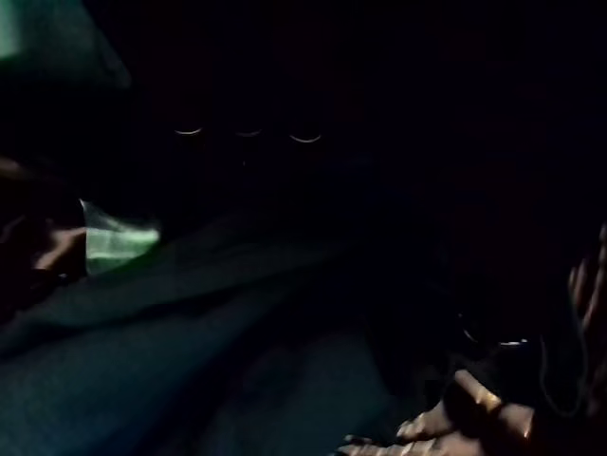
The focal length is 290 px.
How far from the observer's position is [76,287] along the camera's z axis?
6.2 centimetres

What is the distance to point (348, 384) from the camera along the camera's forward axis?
0.10 m

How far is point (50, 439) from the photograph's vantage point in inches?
2.83

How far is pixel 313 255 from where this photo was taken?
11.9 centimetres

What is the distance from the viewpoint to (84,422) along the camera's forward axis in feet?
0.25

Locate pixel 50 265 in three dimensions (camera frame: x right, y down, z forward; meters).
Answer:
(-0.123, 0.013, 0.137)

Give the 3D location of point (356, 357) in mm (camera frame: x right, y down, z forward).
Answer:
(17, 44, 104)

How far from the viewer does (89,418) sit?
0.253ft

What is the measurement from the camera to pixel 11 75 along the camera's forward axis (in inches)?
3.94

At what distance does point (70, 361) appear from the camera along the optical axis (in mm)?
76

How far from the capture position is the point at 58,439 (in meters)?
0.07
